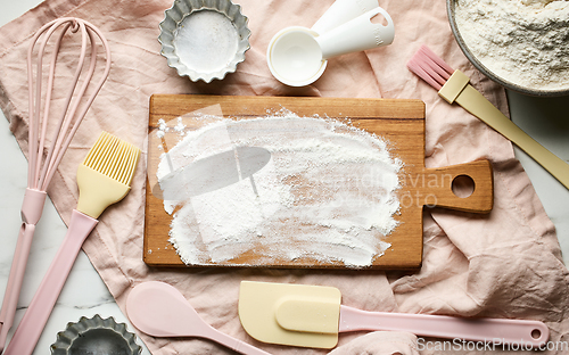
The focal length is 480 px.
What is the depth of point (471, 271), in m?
0.390
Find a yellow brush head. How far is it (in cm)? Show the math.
Location: (106, 174)
Edge pixels: (87, 214), (122, 140)
Apparent size = sqrt((122 - 87)^2 + (214 - 140)^2) = 82 px
Real size ≈ 6.8 cm
Depth = focal length * real size / apparent size = 480 * 6.8 / 82 = 39.8 cm
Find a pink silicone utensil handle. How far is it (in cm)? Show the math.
Location: (446, 327)
Edge pixels: (341, 318), (549, 333)
Apparent size = sqrt((549 - 341)^2 + (333 - 318)^2) = 209 px
Real size ≈ 17.0 cm
Depth = focal length * real size / apparent size = 480 * 17.0 / 209 = 39.0 cm
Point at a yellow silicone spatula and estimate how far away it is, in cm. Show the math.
Location: (335, 318)
Edge pixels: (239, 308), (549, 333)
Apparent size = sqrt((549 - 239)^2 + (333 - 308)^2) = 311 px
Real size ≈ 25.4 cm
Depth = focal length * real size / apparent size = 480 * 25.4 / 311 = 39.2 cm
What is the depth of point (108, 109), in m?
0.409
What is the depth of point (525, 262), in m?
0.388
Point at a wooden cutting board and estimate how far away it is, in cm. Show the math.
Location: (365, 118)
Edge pixels: (150, 166), (492, 180)
Apparent size = sqrt((492 - 150)^2 + (180 - 166)^2) = 342 px
Real size ≈ 28.5 cm
Depth = focal length * real size / apparent size = 480 * 28.5 / 342 = 40.0 cm
